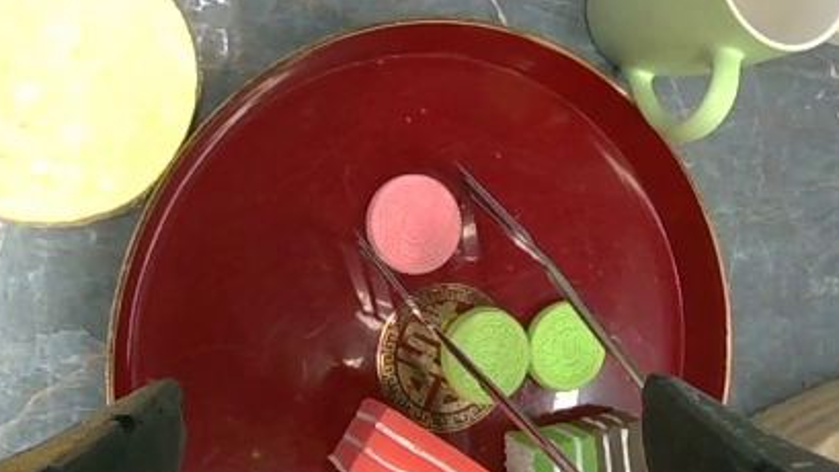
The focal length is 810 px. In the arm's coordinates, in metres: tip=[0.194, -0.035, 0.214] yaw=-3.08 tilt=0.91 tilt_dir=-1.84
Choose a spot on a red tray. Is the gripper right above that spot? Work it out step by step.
Red tray: at (247, 300)
Where the gripper would land: (225, 328)
Gap right in the picture ≈ 0.009 m
Gap up in the picture ≈ 0.011 m
Picture right, in the arm's axes = (cos(yaw), sin(yaw)) = (cos(-3.08), sin(-3.08)) = (-0.998, -0.062)
Picture up, in the arm's axes = (-sin(yaw), cos(yaw)) = (0.062, -0.998)
Move = gap right * picture right + gap up * picture up = 0.009 * (-0.998, -0.062) + 0.011 * (0.062, -0.998) = (-0.008, -0.012) m
Goal = tip + move = (0.194, -0.035) + (-0.008, -0.012) = (0.186, -0.047) m
Length of the move = sqrt((-0.008)^2 + (-0.012)^2) = 0.014 m
Lined up (within 0.02 m)? 0.014 < 0.02, so yes
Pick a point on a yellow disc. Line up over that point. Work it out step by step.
Yellow disc: at (23, 54)
Where the gripper would land: (225, 328)
Gap right in the picture ≈ -0.074 m
Gap up in the picture ≈ 0.097 m
Picture right, in the arm's axes = (cos(yaw), sin(yaw)) = (cos(-3.08), sin(-3.08)) = (-0.998, -0.062)
Picture up, in the arm's axes = (-sin(yaw), cos(yaw)) = (0.062, -0.998)
Move = gap right * picture right + gap up * picture up = -0.074 * (-0.998, -0.062) + 0.097 * (0.062, -0.998) = (0.080, -0.092) m
Goal = tip + move = (0.194, -0.035) + (0.080, -0.092) = (0.274, -0.127) m
Length of the move = sqrt(0.080^2 + (-0.092)^2) = 0.122 m
Lined up before moving (within 0.02 m)? 0.122 >= 0.02, so no
